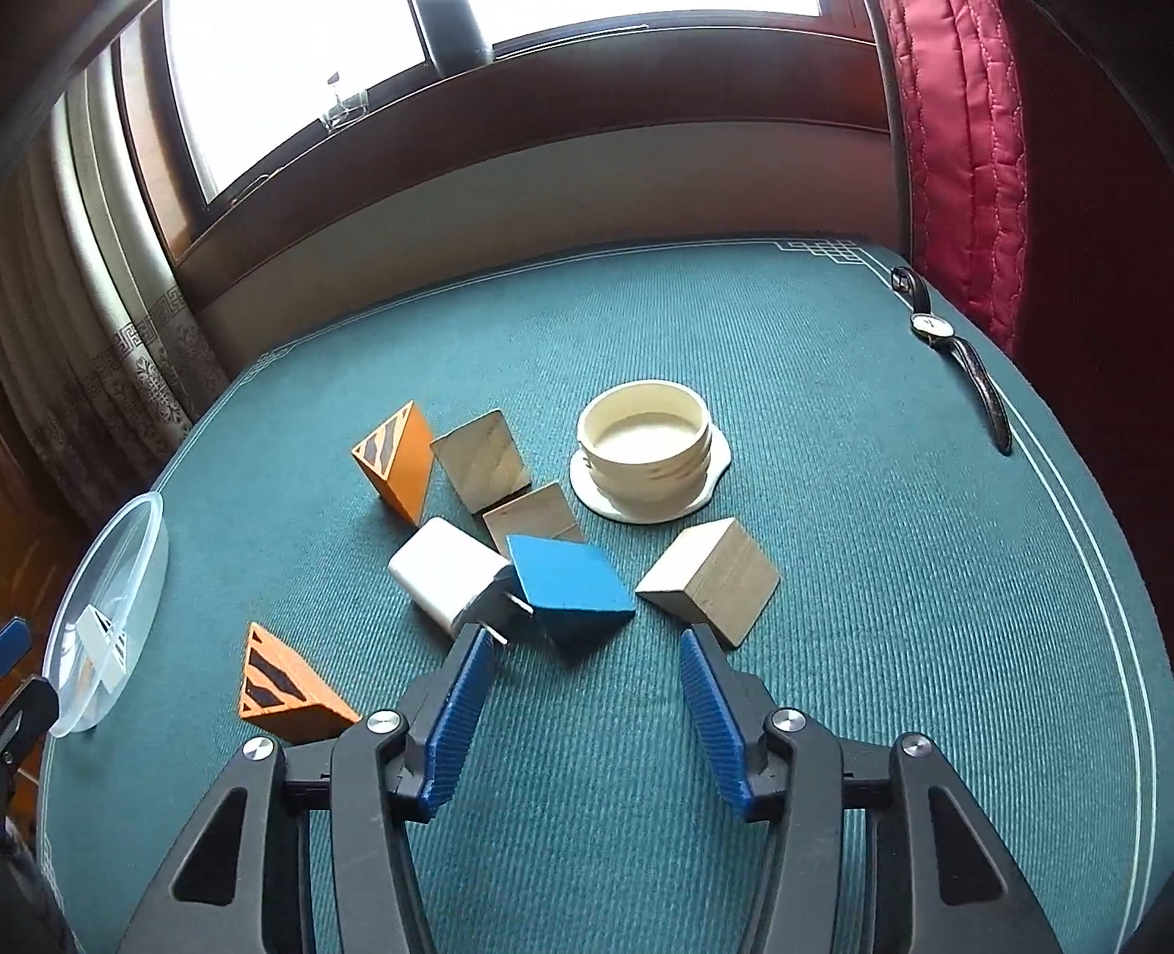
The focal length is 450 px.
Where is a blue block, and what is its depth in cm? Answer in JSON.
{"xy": [572, 588], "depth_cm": 13.2}
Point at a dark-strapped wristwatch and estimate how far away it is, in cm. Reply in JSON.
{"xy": [927, 326], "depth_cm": 19.7}
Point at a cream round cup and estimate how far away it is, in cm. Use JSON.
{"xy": [646, 435], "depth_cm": 17.4}
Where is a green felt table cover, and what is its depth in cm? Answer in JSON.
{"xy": [960, 594], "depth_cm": 11.1}
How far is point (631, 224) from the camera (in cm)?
40.0
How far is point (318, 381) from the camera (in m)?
0.337
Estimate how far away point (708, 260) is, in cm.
31.7
